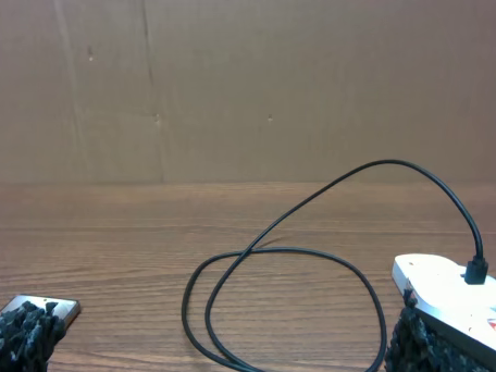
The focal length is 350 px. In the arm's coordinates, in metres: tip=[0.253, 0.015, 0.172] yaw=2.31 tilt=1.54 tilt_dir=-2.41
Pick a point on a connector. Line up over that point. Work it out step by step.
Connector: pixel (475, 271)
Spot straight below the gripper: below the image
Gap right in the image ≈ 0.195 m
Gap up in the image ≈ 0.153 m
Image right, in the arm's axes = (cos(yaw), sin(yaw)) = (cos(2.31), sin(2.31)) = (-0.674, 0.739)
Image up, in the arm's axes = (-sin(yaw), cos(yaw)) = (-0.739, -0.674)
Move = gap right × image right + gap up × image up = 0.195 × (-0.674, 0.739) + 0.153 × (-0.739, -0.674) = (-0.244, 0.041) m
New position = tip + move = (0.253, 0.015) + (-0.244, 0.041) = (0.009, 0.056) m
Length of the move = √((-0.244)² + 0.041²) = 0.247 m
Lined up before moving (within 0.02 m)? 0.247 ≥ 0.02, so no
